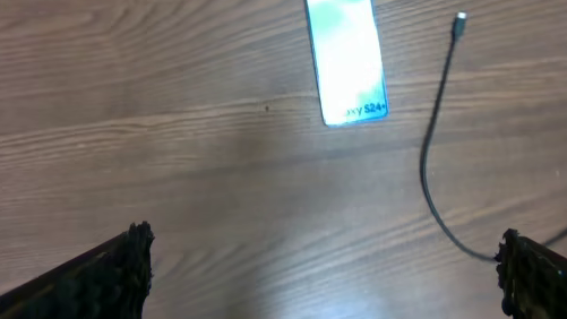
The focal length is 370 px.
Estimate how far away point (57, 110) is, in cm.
40.4
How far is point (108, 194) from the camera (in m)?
0.411
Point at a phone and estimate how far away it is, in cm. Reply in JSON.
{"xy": [340, 3], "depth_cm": 41.7}
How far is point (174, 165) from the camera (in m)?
0.415
